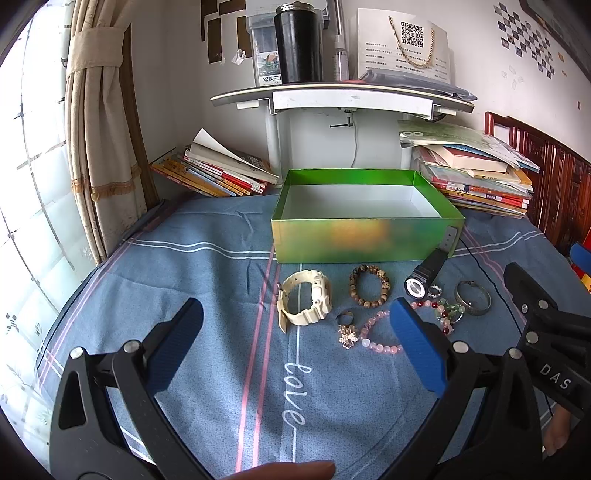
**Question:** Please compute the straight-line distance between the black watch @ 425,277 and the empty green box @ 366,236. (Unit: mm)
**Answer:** 93 mm

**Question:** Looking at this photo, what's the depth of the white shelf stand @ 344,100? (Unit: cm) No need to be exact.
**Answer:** 28 cm

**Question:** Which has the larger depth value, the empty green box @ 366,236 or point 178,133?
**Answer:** point 178,133

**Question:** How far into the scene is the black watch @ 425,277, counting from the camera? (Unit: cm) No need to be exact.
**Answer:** 22 cm

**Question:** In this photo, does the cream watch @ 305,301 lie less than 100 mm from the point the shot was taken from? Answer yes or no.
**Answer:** no

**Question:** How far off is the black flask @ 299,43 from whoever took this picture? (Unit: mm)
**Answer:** 264 mm

